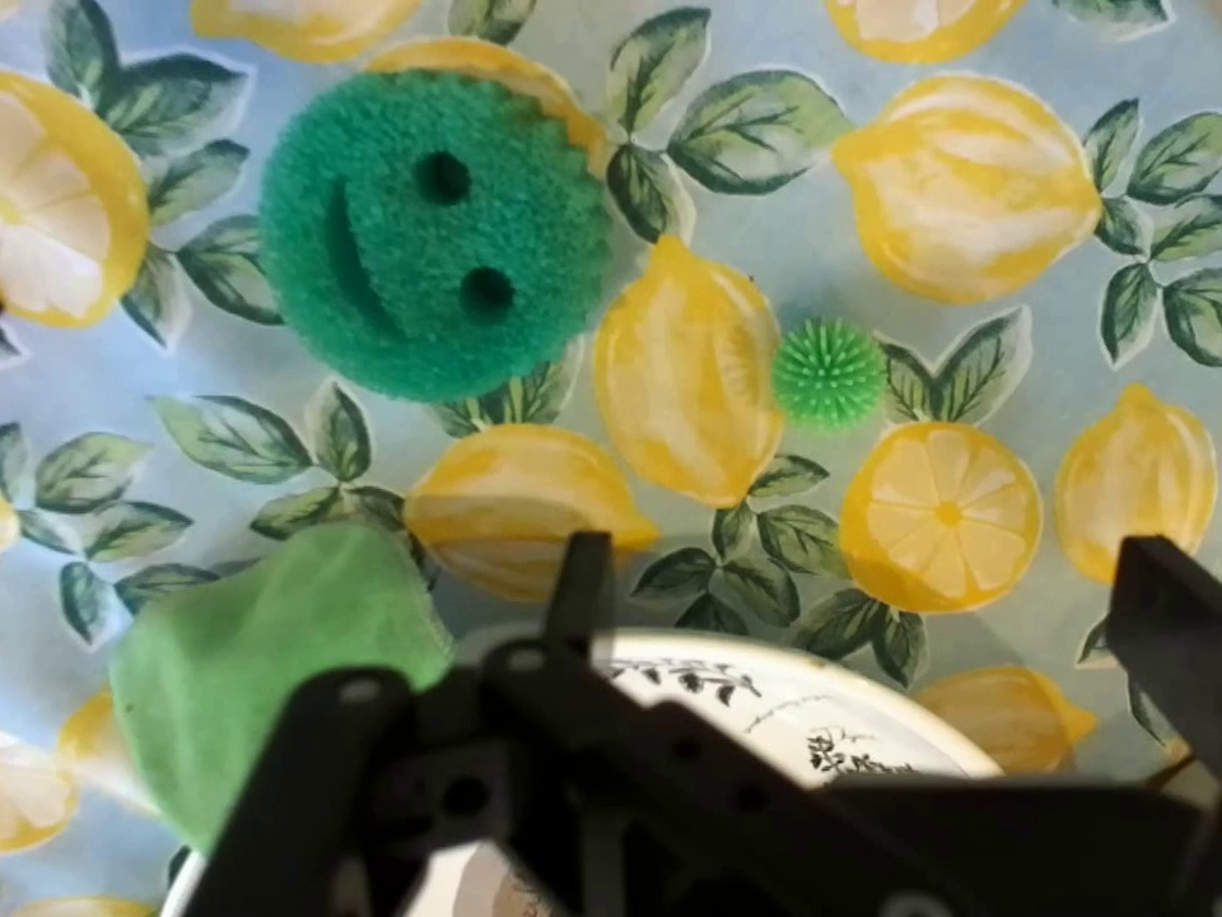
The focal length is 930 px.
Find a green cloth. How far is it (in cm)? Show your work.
Location: (325, 609)
Opposite edges: (134, 760), (408, 556)
Size in the image = sqrt((408 - 134)^2 + (760 - 556)^2) = 342 px
Actual size: about 10.6 cm
Depth = focal length * actual size / size in the image = 930 * 10.6 / 342 = 28.8 cm
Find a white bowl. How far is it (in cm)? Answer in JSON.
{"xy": [811, 715], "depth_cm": 34.4}
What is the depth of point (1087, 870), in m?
0.08
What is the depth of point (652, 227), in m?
0.30
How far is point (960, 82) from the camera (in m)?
0.29
